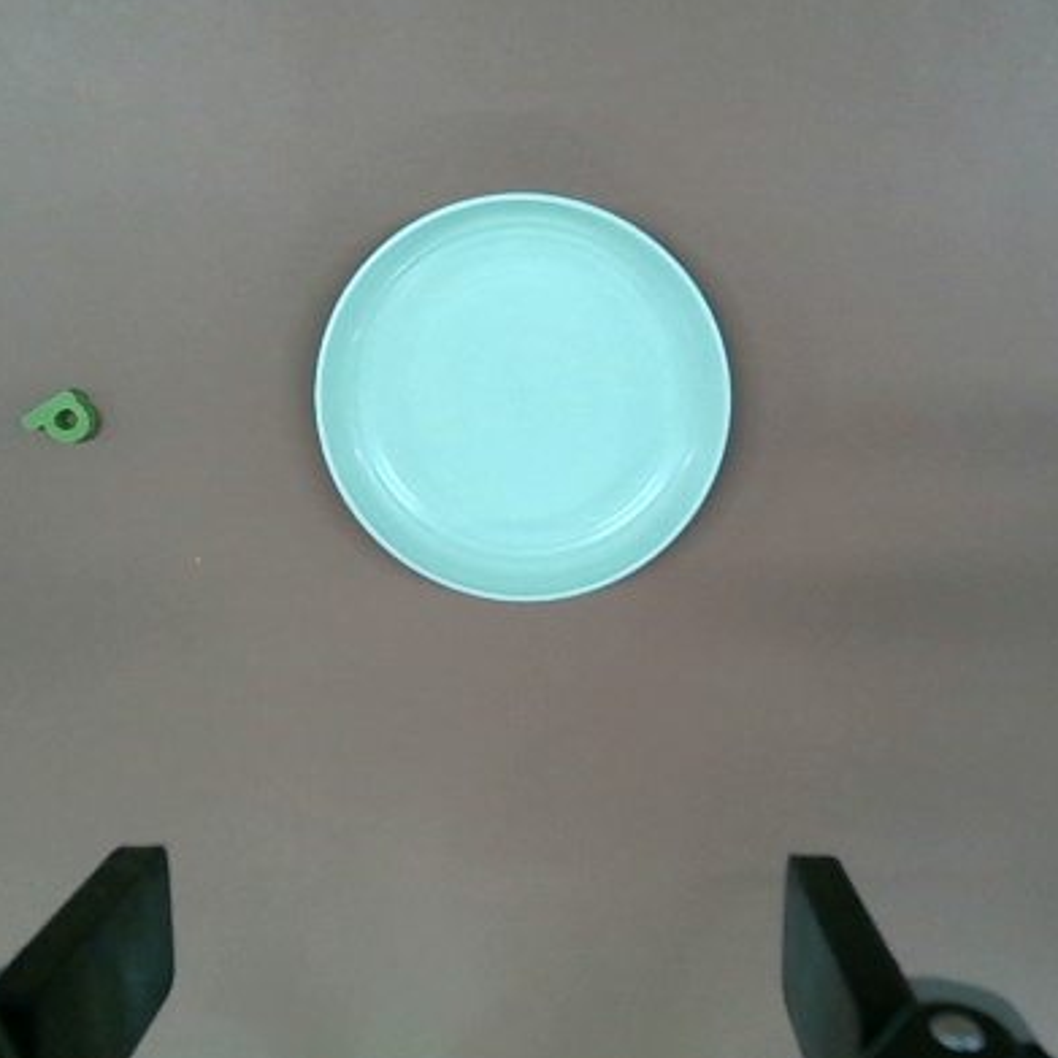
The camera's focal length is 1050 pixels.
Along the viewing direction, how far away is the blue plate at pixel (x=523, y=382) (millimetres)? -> 517 millimetres, roughly.
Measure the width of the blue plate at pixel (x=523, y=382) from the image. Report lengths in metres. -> About 0.197 metres.
